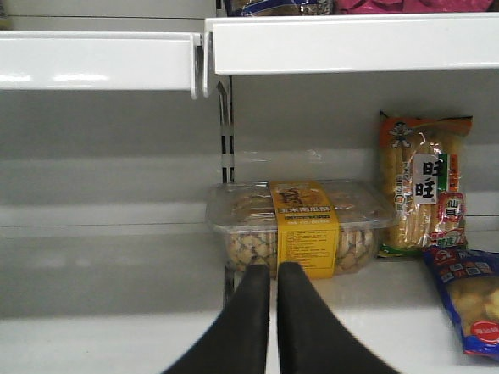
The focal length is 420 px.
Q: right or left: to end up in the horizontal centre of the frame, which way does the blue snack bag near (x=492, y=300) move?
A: left
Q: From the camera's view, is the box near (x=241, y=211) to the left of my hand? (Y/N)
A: Y
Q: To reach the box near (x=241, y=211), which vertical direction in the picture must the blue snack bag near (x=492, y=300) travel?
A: up
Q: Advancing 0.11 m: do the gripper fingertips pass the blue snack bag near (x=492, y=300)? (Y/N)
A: N
